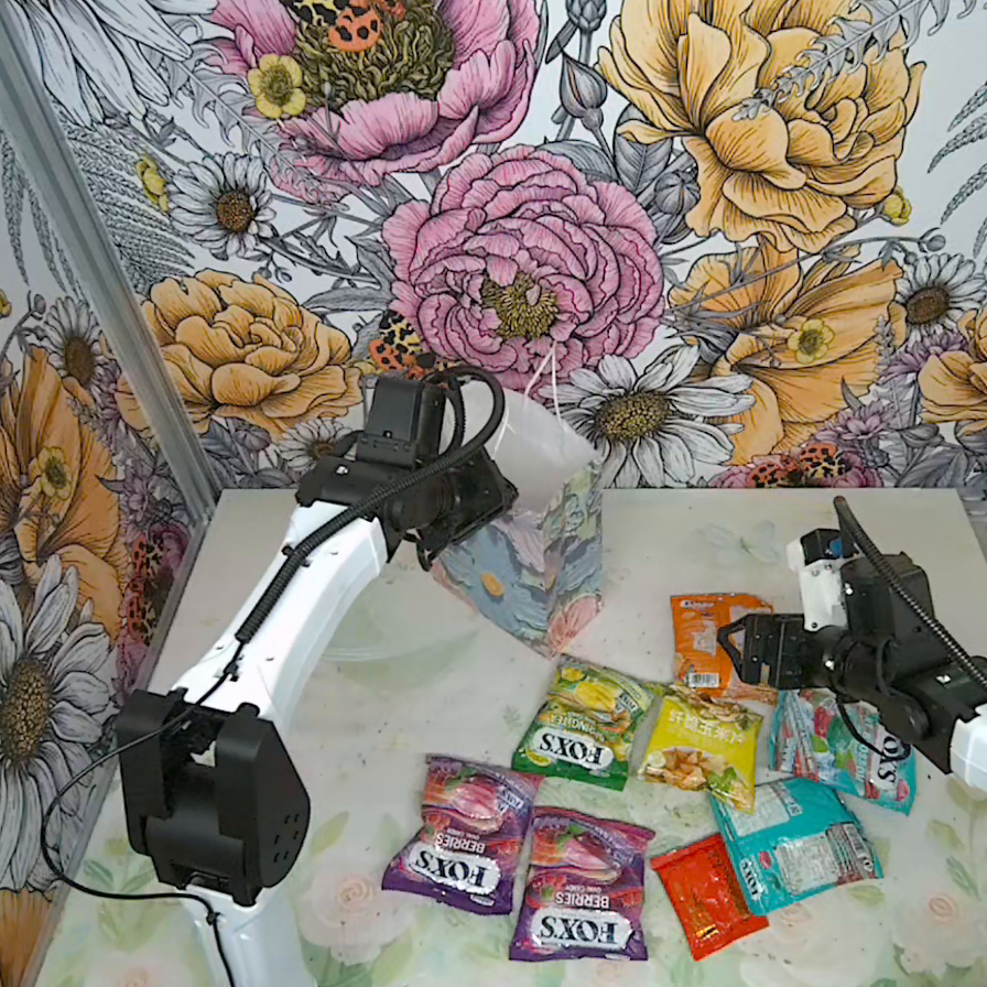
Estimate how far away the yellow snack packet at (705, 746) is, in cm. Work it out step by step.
Edge pixels: (653, 727), (757, 764)
Physical size ≈ 12.3 cm
Size in the image = √((757 - 653)² + (764 - 727)²) = 110 px
Focal length ≈ 840 px
Depth = focal length · physical size / size in the image = 840 · 12.3 / 110 = 93.9 cm
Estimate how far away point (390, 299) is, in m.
1.037
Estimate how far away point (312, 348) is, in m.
1.088
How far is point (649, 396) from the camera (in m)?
1.149
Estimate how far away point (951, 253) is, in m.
0.995
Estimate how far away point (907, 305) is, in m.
1.048
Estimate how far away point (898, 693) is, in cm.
63.1
